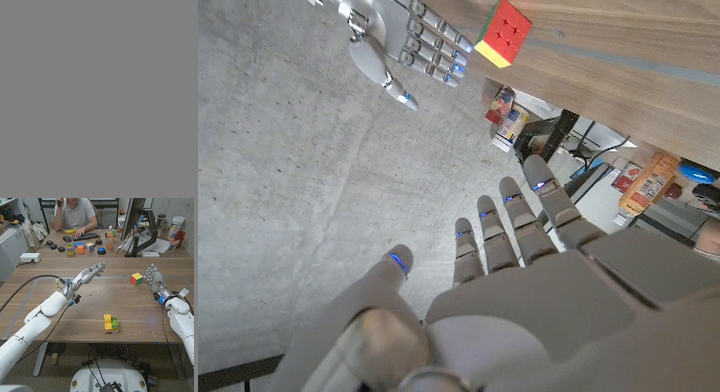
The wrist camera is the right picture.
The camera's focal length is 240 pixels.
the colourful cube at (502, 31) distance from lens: 352mm
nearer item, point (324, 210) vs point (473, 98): Point (324, 210)
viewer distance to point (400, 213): 1144mm
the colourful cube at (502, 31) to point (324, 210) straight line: 848mm
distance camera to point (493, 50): 364mm
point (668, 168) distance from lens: 656mm
